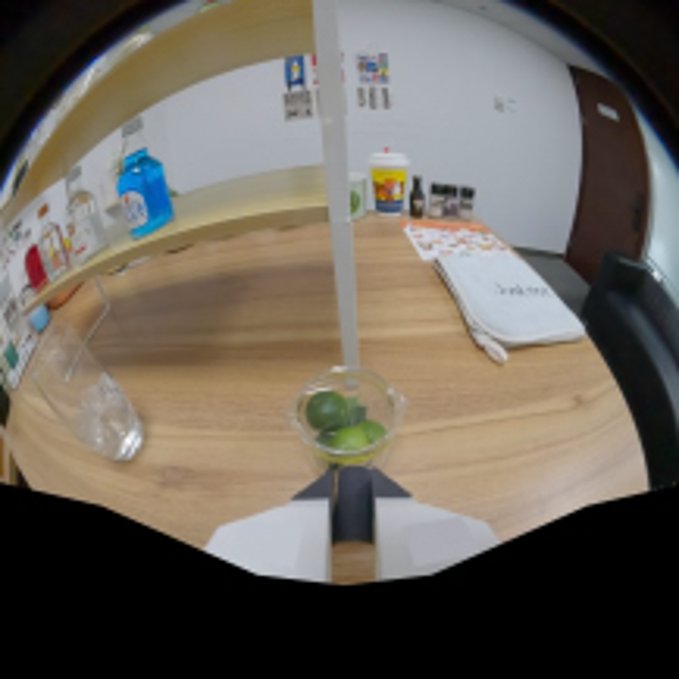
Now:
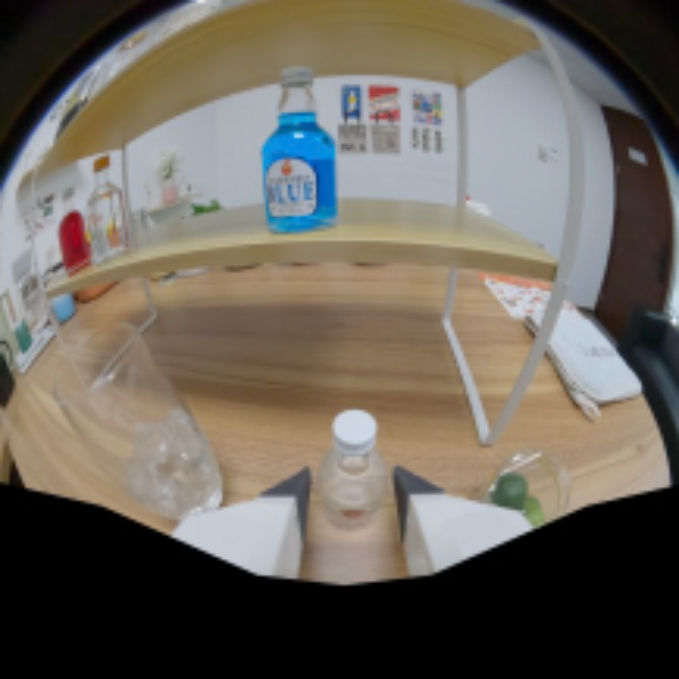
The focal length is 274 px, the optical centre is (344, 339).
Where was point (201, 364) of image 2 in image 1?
[138, 340]
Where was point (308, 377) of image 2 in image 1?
[210, 337]
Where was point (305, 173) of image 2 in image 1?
[136, 198]
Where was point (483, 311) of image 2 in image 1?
[391, 258]
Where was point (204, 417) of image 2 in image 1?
[137, 381]
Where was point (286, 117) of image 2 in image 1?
[126, 159]
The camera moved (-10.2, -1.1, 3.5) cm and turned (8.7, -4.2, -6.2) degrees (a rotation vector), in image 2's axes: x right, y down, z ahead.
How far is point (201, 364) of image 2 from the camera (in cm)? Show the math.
In image 1: (138, 340)
Lens distortion: too large to triangulate
Depth by eye ≈ 29.4 cm
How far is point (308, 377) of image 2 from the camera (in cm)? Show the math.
In image 1: (210, 337)
Lens distortion: too large to triangulate
Depth by eye ≈ 27.7 cm
